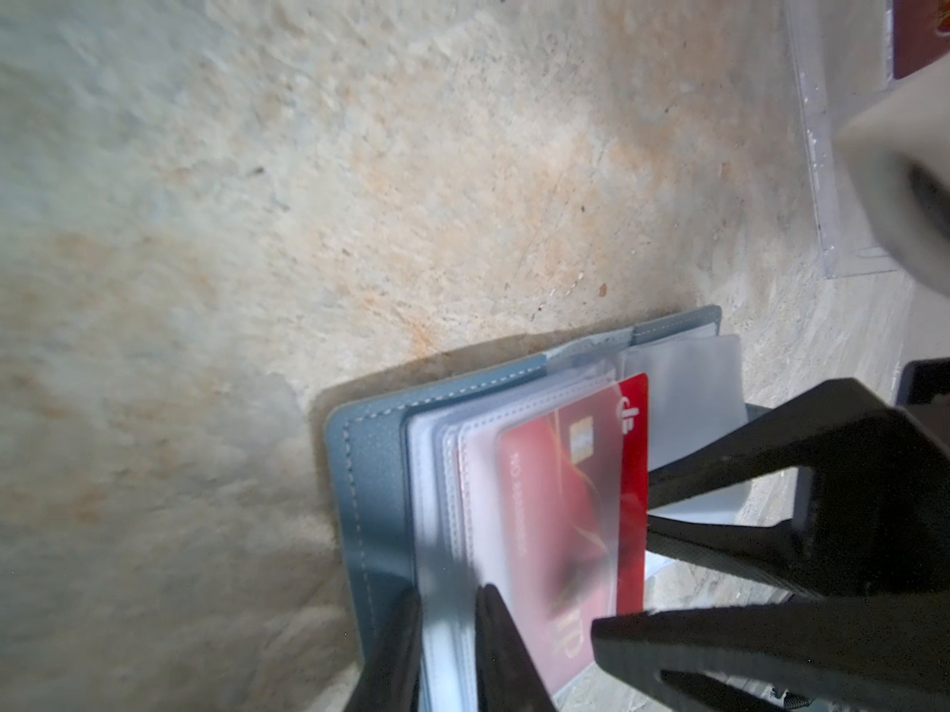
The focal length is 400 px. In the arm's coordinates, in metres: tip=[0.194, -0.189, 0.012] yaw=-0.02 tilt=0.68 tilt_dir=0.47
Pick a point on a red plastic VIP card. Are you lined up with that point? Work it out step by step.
Red plastic VIP card: at (560, 455)
Where the gripper would land if lowered straight down: (442, 609)
Offset right in the image ~ 0.032 m
Offset up in the image ~ 0.031 m
Image right, in the arm's axes = (cos(yaw), sin(yaw)) = (cos(-0.02), sin(-0.02)) = (1.000, -0.020)
Image up, in the arm's axes = (-sin(yaw), cos(yaw)) = (0.020, 1.000)
Move = offset right * image right + offset up * image up = 0.032 * (1.000, -0.020) + 0.031 * (0.020, 1.000) = (0.033, 0.030) m
New position = tip + move = (0.194, -0.189) + (0.033, 0.030) = (0.227, -0.159) m
Distance to move = sqrt(0.033**2 + 0.030**2) = 0.045 m
Lined up (within 0.02 m)? 0.045 >= 0.02, so no
